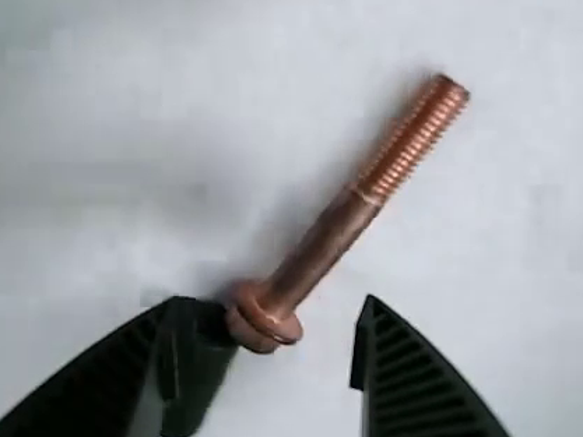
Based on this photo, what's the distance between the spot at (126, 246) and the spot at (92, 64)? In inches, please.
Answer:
The direct distance between the spot at (126, 246) and the spot at (92, 64) works out to 1.7 inches.
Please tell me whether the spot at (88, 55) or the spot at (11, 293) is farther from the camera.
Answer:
Of the spot at (88, 55) and the spot at (11, 293), the one farther from the camera is the spot at (11, 293).
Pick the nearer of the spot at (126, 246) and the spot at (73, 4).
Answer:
Depth-wise, of the spot at (126, 246) and the spot at (73, 4), the nearer is the spot at (73, 4).
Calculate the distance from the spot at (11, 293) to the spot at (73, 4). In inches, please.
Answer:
Straight-line distance, the spot at (11, 293) to the spot at (73, 4): 2.9 inches.
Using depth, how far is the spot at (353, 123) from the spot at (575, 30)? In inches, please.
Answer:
A straight line from the spot at (353, 123) to the spot at (575, 30) would be 1.9 inches long.
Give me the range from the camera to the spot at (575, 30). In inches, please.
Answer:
The spot at (575, 30) has a depth from the camera of 5.4 inches.
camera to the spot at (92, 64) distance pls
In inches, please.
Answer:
From where the picture was taken, the spot at (92, 64) is about 5.1 inches away.
